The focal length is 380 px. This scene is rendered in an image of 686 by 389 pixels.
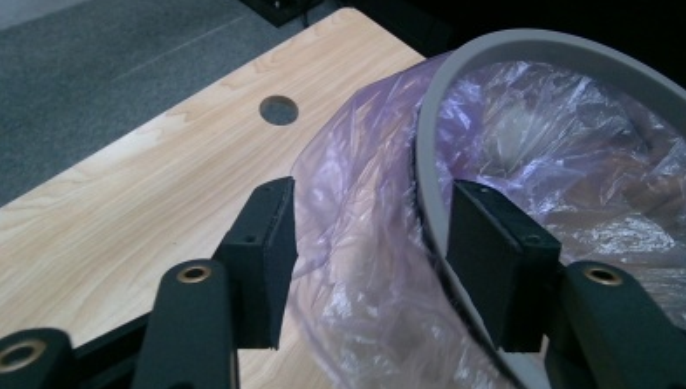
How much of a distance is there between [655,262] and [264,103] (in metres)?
0.412

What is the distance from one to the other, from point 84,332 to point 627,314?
382mm

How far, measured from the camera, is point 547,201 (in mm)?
234

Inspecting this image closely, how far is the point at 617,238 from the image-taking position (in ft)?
0.745

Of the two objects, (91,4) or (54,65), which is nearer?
(54,65)

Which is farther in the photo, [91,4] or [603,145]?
[91,4]

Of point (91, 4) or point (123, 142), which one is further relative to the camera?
point (91, 4)

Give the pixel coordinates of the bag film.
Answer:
(355,189)

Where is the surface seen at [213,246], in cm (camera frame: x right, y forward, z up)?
(-12.9, 37.7, -5.2)

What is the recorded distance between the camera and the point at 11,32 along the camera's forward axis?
1.247m

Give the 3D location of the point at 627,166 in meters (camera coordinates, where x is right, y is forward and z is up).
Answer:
(0.172, 0.228, 0.017)

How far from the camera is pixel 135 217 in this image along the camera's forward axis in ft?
1.228

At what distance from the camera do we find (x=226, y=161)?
426 millimetres

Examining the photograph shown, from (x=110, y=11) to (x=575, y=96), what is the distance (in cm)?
166.2

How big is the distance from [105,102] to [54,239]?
1035 mm

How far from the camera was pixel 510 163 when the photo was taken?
229mm

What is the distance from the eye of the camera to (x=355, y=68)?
543 mm

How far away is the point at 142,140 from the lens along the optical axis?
41.7 centimetres
